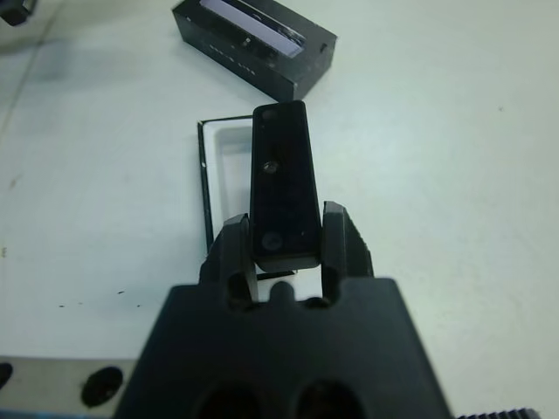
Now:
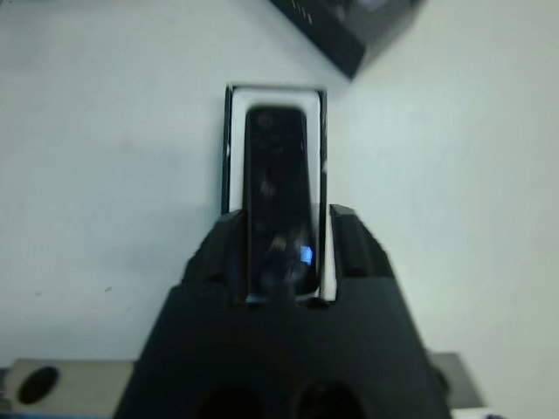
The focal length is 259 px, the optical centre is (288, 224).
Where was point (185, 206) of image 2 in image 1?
[170, 223]
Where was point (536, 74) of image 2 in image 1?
[438, 79]
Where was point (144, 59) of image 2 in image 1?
[129, 120]
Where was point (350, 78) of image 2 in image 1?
hidden
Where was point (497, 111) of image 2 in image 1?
[411, 112]
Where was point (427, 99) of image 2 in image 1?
[354, 113]
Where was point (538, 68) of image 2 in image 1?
[439, 74]
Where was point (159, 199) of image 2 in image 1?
[148, 221]
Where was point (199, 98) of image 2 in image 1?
[174, 140]
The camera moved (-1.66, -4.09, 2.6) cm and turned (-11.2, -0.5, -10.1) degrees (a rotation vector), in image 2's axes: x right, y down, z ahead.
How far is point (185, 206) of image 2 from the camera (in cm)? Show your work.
In image 1: (170, 223)
Lens distortion: small
With the camera's turn undone = (170, 223) rotated by (11.2, 0.5, 10.1) degrees = (176, 151)
Shift in y = 151 - 206 = -55 px
Pixels from centre = 151 - 224 = -73 px
Depth = (focal length * move down - pixels from centre * move ahead) / shift = (259 * (-4.09) - (-73) * 2.6) / (-55) = (-1059.31 - (-189.8)) / (-55) = -869.51 / (-55) = 15.8 cm
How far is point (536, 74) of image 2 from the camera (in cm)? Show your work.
In image 1: (438, 79)
Lens distortion: too large to triangulate
Depth by eye: about 18.4 cm
